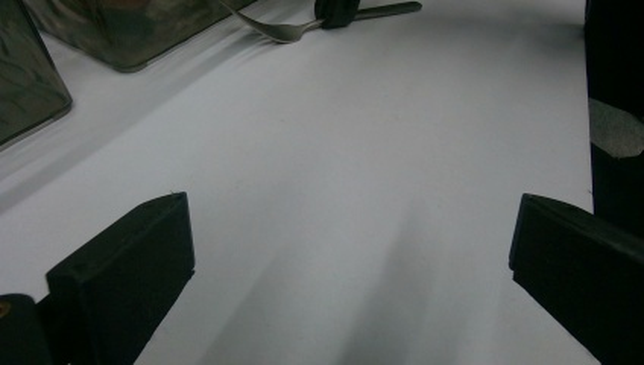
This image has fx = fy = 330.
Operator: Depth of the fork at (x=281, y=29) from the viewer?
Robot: 24.2 centimetres.
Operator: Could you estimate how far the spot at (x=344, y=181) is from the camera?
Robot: 16.9 centimetres.
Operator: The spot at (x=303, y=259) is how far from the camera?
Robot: 14.0 centimetres.
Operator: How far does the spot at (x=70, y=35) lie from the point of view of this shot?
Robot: 18.8 centimetres.
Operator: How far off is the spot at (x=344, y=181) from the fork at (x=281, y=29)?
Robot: 14.0 centimetres.
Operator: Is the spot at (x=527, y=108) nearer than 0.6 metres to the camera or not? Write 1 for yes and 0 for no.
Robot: 1
